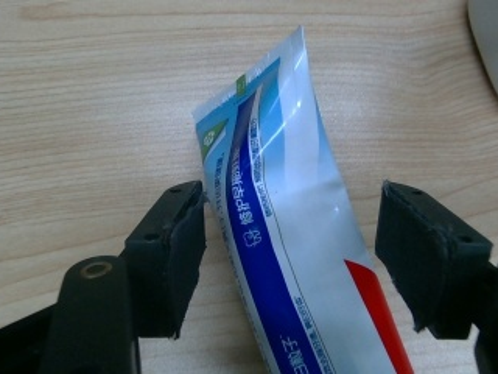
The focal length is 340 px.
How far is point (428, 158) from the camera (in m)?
0.134
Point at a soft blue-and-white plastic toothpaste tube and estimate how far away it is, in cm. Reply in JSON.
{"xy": [277, 192], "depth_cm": 10.0}
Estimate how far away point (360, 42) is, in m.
0.142
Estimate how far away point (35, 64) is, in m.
0.143
